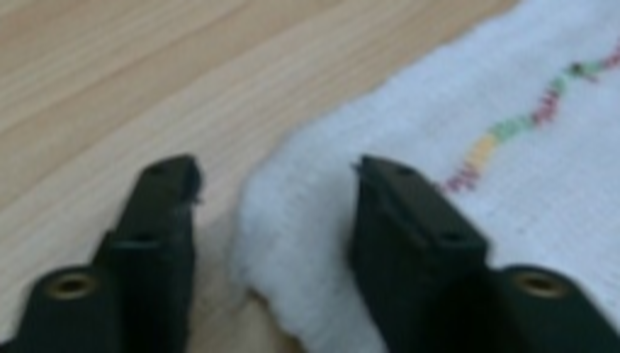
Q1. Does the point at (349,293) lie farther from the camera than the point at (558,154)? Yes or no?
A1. no

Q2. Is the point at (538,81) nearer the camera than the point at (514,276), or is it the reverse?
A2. point at (514,276)

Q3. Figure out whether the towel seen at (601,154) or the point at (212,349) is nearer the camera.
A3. point at (212,349)

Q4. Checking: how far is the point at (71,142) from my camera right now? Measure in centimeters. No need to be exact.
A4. 11

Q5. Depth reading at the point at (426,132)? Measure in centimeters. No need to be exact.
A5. 13

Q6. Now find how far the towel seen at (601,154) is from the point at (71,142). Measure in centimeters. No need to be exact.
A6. 13

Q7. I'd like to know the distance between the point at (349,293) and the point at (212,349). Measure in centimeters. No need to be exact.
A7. 3

